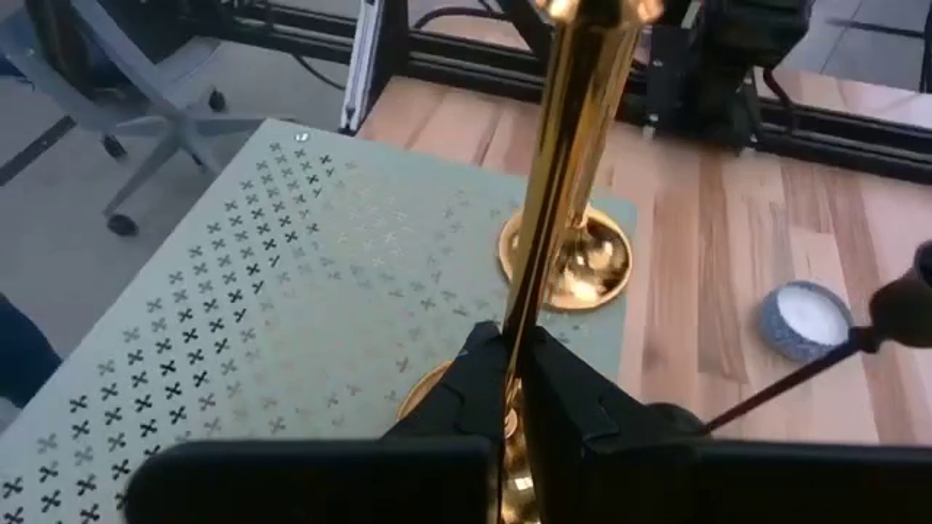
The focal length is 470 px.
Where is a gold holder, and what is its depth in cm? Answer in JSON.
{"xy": [593, 246], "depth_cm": 22.8}
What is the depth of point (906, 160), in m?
0.499
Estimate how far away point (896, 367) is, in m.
0.376
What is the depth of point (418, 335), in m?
0.214
